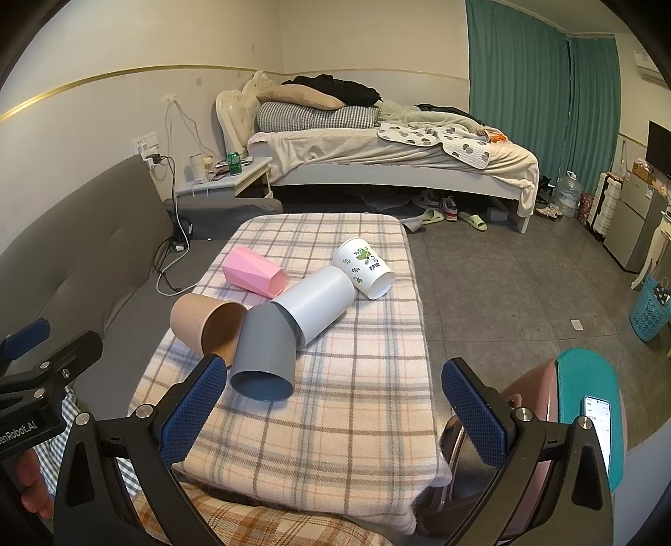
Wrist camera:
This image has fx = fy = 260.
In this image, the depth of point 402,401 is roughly 26.3 centimetres.
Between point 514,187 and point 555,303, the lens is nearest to point 555,303.
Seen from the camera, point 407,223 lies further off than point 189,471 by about 132.7 centimetres.
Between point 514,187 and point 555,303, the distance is 79.9 centimetres.
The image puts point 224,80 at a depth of 127.7 centimetres.
